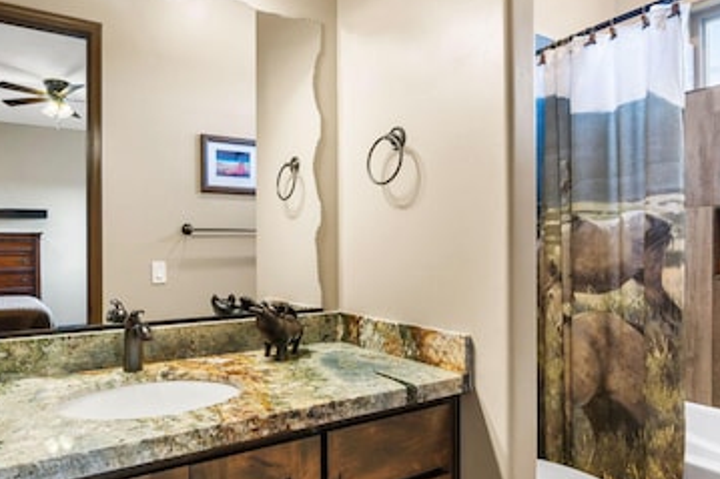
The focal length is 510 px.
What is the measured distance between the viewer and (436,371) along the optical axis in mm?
1370

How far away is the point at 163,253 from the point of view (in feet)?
4.84

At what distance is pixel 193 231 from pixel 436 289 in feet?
2.45

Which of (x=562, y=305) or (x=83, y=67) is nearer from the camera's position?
(x=83, y=67)

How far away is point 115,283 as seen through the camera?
138 cm

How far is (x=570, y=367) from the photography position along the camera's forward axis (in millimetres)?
2250

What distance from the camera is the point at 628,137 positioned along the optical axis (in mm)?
2171

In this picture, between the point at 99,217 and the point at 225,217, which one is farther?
the point at 225,217

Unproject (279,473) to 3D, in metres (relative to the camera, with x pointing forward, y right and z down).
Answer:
(1.00, -0.17, 0.47)

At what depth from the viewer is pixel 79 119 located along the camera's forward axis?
52.7 inches

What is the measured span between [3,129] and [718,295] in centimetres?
304

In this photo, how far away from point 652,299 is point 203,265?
1.67 meters

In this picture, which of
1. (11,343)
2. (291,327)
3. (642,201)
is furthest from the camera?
(642,201)

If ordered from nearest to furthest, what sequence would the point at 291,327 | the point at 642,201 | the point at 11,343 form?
1. the point at 11,343
2. the point at 291,327
3. the point at 642,201

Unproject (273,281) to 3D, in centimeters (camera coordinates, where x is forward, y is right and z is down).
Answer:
(169, -30, 14)

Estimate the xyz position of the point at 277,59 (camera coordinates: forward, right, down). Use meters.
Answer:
(1.71, -0.29, -0.60)

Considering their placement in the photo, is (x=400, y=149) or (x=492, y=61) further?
(x=400, y=149)

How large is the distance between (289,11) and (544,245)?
56.0 inches

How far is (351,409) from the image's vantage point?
1.11m

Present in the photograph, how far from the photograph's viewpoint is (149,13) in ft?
4.73

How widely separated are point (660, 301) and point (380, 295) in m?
1.13

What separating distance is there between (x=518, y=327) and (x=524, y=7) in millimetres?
789

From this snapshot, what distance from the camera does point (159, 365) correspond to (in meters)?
1.34
